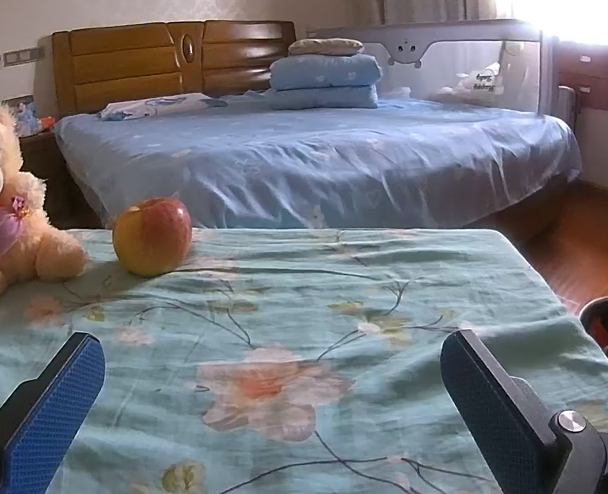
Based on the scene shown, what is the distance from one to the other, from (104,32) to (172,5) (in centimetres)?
51.5

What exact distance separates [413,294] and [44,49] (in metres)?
2.446

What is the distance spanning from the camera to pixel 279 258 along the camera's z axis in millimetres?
468

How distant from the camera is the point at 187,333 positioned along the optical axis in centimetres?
34.0

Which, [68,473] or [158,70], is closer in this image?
[68,473]

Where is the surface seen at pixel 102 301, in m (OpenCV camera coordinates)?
(-0.201, 0.058, 0.381)

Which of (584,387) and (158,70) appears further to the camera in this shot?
(158,70)

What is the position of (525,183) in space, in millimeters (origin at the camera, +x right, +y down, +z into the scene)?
(723, -193, 1202)

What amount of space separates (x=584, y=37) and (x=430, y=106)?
129.1cm

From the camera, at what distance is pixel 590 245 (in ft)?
4.986

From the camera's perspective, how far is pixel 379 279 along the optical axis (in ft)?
1.365

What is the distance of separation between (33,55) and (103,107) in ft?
1.816

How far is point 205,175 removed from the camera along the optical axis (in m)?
0.636

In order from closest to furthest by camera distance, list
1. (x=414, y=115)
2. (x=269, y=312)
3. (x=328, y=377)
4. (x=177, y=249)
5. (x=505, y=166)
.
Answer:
(x=328, y=377) → (x=269, y=312) → (x=177, y=249) → (x=505, y=166) → (x=414, y=115)

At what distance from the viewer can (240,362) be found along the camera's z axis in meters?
0.307

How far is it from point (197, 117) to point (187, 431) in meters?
1.616

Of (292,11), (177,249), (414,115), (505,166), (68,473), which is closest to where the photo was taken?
(68,473)

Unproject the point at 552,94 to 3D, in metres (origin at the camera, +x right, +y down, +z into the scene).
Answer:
(1.172, -0.676, 1.582)

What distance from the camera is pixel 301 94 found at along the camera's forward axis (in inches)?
70.73

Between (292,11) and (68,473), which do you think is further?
(292,11)

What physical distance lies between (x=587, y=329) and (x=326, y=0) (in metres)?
3.301

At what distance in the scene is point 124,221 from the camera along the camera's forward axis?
410 mm

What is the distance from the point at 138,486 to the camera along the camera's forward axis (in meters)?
0.195
